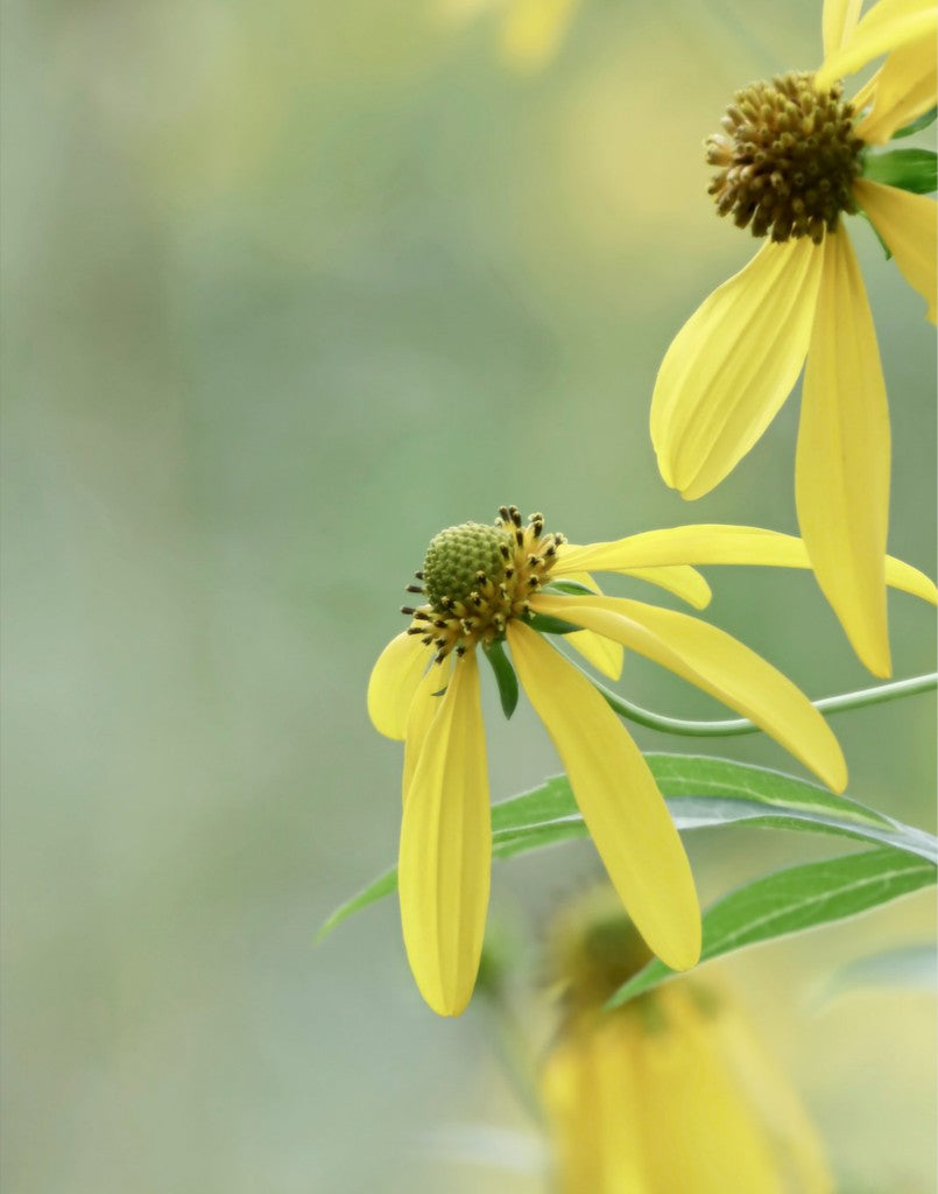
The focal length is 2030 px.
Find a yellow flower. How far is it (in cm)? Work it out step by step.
Pixel: (573, 716)
Endpoints: (401, 917), (721, 531)
Span in the image = sqrt((721 - 401)^2 + (917 - 531)^2) = 501 px
True span: about 5.0 cm
Depth = focal length * true span / span in the image = 2030 * 5.0 / 501 = 20.3 cm
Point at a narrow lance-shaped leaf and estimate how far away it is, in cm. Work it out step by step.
Pixel: (796, 904)
Endpoints: (607, 1004), (923, 858)
Span in the image = sqrt((923 - 607)^2 + (1004 - 858)^2) = 348 px
True span: about 3.8 cm
Depth = focal length * true span / span in the image = 2030 * 3.8 / 348 = 22.2 cm
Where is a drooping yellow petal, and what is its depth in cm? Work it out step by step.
Pixel: (845, 458)
Endpoints: (834, 233), (874, 674)
Span in the image = sqrt((874 - 834)^2 + (674 - 233)^2) = 443 px
True span: about 4.0 cm
Depth = focal length * true span / span in the image = 2030 * 4.0 / 443 = 18.3 cm
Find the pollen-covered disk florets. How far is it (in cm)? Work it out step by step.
Pixel: (787, 159)
Endpoints: (775, 240), (799, 71)
Span in the image = sqrt((799 - 775)^2 + (240 - 71)^2) = 171 px
True span: about 1.8 cm
Depth = focal length * true span / span in the image = 2030 * 1.8 / 171 = 21.4 cm
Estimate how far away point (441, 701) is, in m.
0.225
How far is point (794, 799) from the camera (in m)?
0.213
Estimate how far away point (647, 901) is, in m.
0.186
